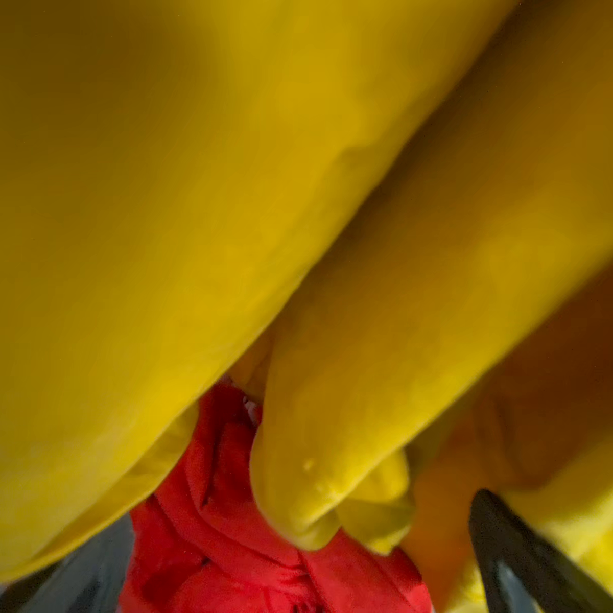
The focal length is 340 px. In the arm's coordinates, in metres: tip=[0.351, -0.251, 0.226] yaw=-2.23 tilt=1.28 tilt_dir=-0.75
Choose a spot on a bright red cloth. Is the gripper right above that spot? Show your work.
Bright red cloth: at (212, 560)
Spot straight below the gripper: (230, 597)
Error right in the picture ~ -0.012 m
Error up in the picture ~ 0.014 m
Picture right, in the arm's axes = (cos(yaw), sin(yaw)) = (cos(-2.23), sin(-2.23)) = (-0.612, -0.790)
Picture up, in the arm's axes = (-sin(yaw), cos(yaw)) = (0.790, -0.612)
Move = error right * picture right + error up * picture up = -0.012 * (-0.612, -0.790) + 0.014 * (0.790, -0.612) = (0.018, 0.001) m
Goal = tip + move = (0.351, -0.251) + (0.018, 0.001) = (0.369, -0.250) m
Length of the move = sqrt(0.018**2 + 0.001**2) = 0.018 m
Lined up (within 0.02 m)? 0.018 < 0.02, so yes
